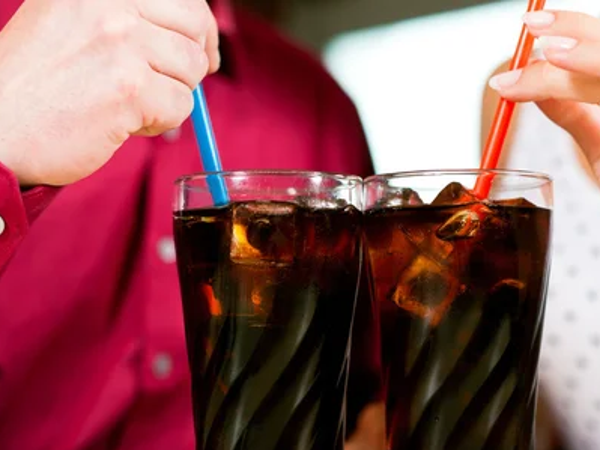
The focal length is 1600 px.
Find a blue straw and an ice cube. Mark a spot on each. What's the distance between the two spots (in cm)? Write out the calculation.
Blue straw: pixel (208, 146), depth: about 65.5 cm
Ice cube: pixel (426, 289), depth: about 62.8 cm
Difference across the image: about 10.5 cm
Depth difference = 65.5 - 62.8 = 2.7 cm
Straight-line distance = sqrt(difference across the image^2 + depth difference^2) = sqrt(10.5^2 + 2.7^2) = 10.8 cm
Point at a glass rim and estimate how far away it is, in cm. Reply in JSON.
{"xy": [272, 173], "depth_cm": 62.1}
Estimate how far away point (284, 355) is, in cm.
62.4
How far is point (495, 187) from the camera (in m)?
0.629
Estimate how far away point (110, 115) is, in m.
0.647
